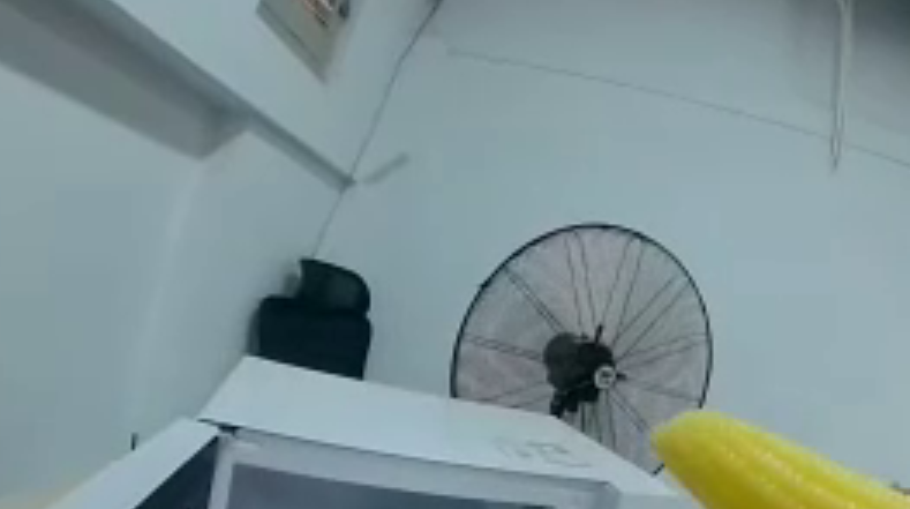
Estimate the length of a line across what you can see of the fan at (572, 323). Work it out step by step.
Physical span ≈ 63.8 cm
Edge pixels: (483, 289), (706, 376)
Span in the image = √((706 − 483)² + (376 − 289)²) = 239 px
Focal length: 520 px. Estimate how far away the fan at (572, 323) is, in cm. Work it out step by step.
Distance = focal length × physical span / span in the image = 520 × 63.8 / 239 = 138.8 cm
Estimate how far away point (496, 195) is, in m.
1.905
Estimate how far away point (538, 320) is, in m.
1.386
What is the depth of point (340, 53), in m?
1.542
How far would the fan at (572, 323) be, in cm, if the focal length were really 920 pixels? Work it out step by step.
Distance = focal length × physical span / span in the image = 920 × 63.8 / 239 = 245.6 cm
